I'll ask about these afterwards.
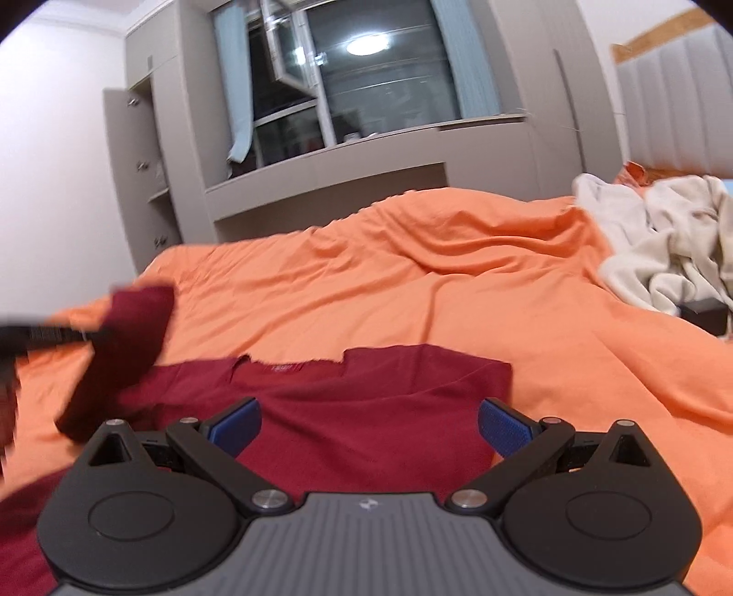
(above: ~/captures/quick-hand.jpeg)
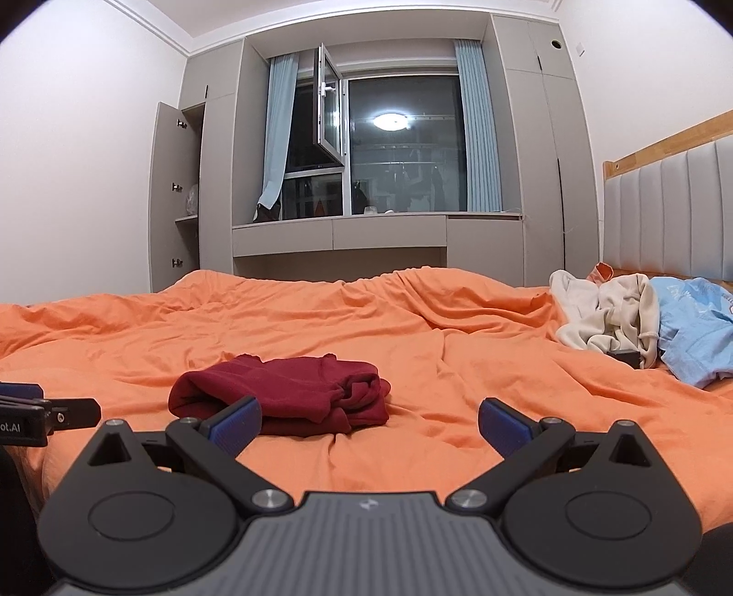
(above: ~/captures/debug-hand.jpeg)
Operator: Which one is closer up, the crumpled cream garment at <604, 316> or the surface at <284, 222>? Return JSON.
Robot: {"answer": "crumpled cream garment at <604, 316>"}
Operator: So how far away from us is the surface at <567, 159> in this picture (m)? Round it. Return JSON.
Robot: {"answer_m": 1.70}
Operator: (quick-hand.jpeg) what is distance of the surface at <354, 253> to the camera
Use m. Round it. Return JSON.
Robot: {"answer_m": 0.80}
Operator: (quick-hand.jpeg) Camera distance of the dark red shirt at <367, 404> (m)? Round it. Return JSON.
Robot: {"answer_m": 0.29}
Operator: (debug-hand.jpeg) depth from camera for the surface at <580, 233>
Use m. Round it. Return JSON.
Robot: {"answer_m": 1.76}
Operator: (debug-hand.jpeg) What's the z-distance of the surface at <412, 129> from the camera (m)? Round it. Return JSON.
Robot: {"answer_m": 2.61}
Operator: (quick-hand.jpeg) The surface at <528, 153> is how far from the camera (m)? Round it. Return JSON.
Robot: {"answer_m": 1.42}
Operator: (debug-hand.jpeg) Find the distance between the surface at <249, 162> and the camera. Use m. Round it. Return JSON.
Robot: {"answer_m": 2.22}
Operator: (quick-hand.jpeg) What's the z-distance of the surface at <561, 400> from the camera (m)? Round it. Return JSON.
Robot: {"answer_m": 0.23}
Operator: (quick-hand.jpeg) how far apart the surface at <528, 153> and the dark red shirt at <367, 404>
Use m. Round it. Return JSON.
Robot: {"answer_m": 1.63}
